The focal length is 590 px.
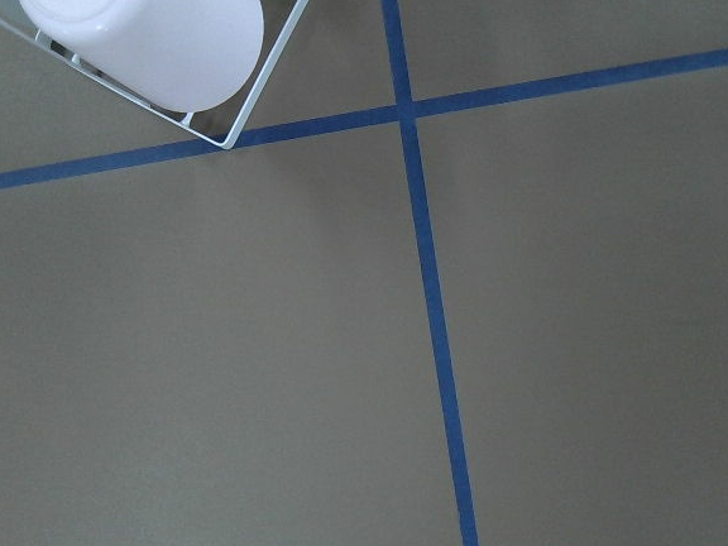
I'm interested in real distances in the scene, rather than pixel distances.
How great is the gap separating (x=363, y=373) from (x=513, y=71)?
204 mm

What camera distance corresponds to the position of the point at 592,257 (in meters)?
0.355

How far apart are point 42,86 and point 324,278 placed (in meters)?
0.215

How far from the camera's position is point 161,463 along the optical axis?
377 millimetres

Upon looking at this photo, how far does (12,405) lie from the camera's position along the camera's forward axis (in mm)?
380

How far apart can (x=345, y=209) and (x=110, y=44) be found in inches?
6.77

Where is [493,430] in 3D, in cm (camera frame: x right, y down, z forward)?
(8.0, 9.7, 36.4)

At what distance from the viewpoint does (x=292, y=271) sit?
14.38 inches

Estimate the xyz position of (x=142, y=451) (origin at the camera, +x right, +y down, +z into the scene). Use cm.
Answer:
(-14.3, 11.6, 37.7)

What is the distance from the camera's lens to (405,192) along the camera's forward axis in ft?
1.177

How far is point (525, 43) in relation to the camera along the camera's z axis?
0.350 metres

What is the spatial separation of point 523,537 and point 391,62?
0.997ft

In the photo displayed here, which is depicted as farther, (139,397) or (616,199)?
(139,397)

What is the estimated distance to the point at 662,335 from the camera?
355mm

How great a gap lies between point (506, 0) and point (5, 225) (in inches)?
13.40

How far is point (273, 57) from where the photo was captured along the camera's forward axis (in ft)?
1.175

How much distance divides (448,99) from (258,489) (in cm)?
27.1

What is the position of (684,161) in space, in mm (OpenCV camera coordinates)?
(189, -66, 349)

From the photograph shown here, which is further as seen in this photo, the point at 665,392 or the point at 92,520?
the point at 92,520

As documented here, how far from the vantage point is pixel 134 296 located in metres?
0.372
